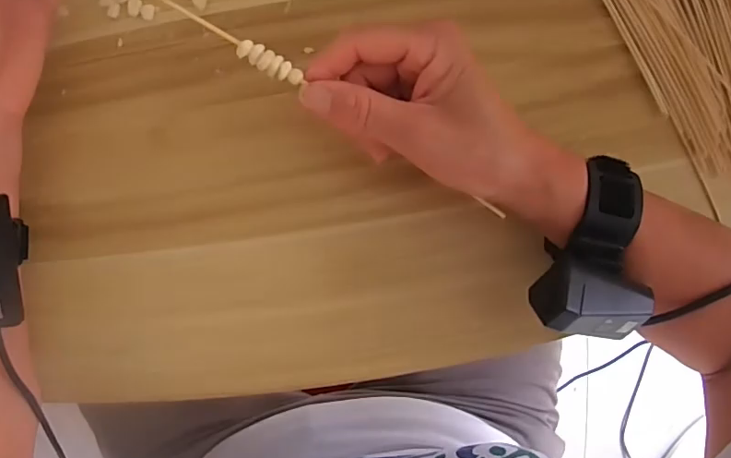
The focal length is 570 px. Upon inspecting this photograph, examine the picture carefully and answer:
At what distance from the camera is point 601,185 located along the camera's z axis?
27.8 cm

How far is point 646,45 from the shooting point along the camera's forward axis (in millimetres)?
346

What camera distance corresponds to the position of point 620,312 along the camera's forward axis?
10.69 inches

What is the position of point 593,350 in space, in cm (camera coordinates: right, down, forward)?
(51.0, 27.3, 115.6)

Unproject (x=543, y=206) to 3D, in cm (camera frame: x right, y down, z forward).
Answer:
(9.1, -0.9, 27.7)

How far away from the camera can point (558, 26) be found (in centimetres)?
34.4

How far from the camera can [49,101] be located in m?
0.311

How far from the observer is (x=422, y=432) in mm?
412

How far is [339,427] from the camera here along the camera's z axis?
1.383 ft

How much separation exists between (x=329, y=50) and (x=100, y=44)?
0.160m

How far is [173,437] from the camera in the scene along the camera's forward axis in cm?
48.5

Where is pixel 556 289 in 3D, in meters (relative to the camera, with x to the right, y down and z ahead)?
(0.097, 0.032, 0.274)

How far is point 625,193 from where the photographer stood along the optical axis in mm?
279
